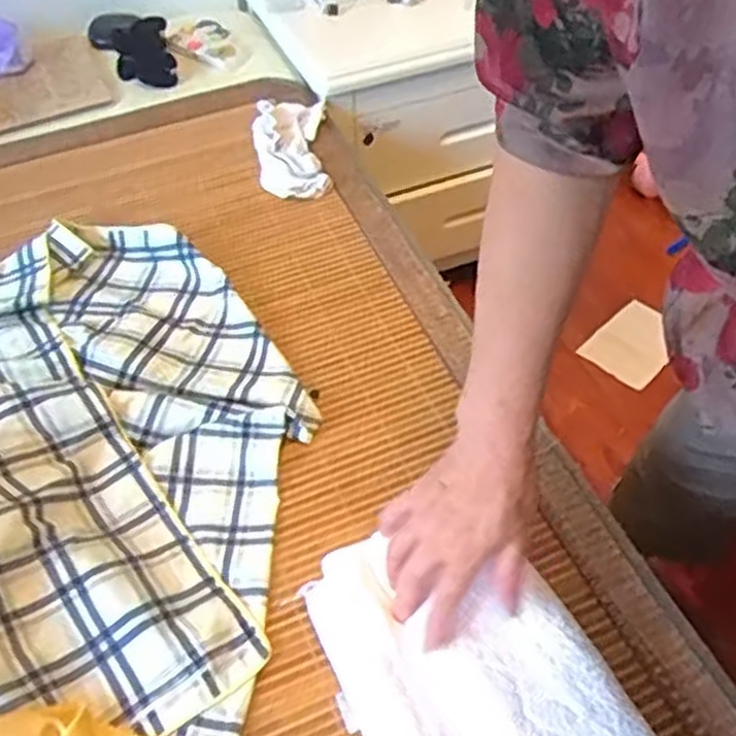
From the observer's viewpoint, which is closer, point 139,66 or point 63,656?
point 63,656

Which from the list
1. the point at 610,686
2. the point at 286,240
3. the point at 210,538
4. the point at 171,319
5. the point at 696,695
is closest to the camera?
the point at 610,686

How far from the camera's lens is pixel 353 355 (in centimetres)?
79.1

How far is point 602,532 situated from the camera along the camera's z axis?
0.64 m

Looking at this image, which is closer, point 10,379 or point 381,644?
point 381,644

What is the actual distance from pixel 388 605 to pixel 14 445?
1.159 ft

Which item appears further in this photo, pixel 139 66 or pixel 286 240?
pixel 139 66

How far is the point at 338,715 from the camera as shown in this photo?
1.845 ft

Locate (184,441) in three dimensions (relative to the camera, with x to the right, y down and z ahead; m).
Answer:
(-0.167, 0.067, 0.701)

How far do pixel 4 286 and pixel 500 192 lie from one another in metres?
0.61

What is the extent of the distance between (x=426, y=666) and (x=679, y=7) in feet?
1.43

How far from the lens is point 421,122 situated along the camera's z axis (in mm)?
1178

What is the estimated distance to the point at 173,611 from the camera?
60.0 centimetres

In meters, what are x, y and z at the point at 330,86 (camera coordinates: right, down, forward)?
(-0.052, -0.392, 1.072)

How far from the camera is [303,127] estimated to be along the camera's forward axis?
103.2cm

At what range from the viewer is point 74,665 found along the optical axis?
0.57 m

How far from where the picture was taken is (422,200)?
125.5cm

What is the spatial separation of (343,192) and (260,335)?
272 mm

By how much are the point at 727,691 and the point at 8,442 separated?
2.000ft

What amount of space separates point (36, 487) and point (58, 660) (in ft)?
0.49

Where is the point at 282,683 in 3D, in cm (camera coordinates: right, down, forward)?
(-6.4, 23.6, 57.6)

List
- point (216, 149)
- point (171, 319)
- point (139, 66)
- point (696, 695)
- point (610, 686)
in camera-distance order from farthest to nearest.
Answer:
1. point (139, 66)
2. point (216, 149)
3. point (171, 319)
4. point (696, 695)
5. point (610, 686)

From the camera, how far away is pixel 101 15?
4.110 feet
